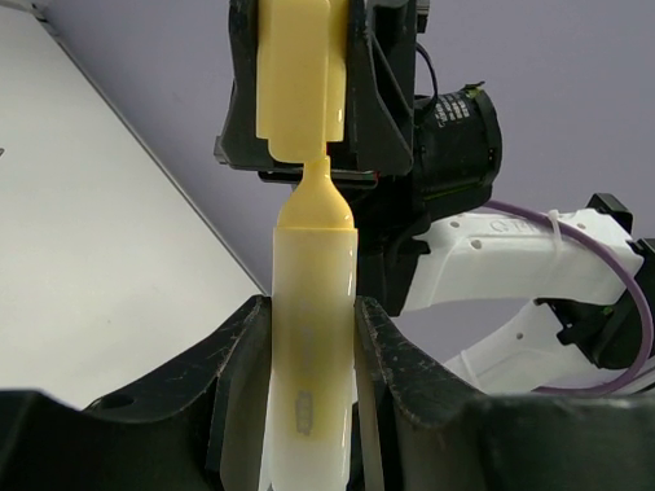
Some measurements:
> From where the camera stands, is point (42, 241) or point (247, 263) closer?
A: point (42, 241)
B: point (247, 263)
A
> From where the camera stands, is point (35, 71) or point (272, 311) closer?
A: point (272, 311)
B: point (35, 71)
A
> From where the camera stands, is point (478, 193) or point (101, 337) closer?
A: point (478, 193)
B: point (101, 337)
A
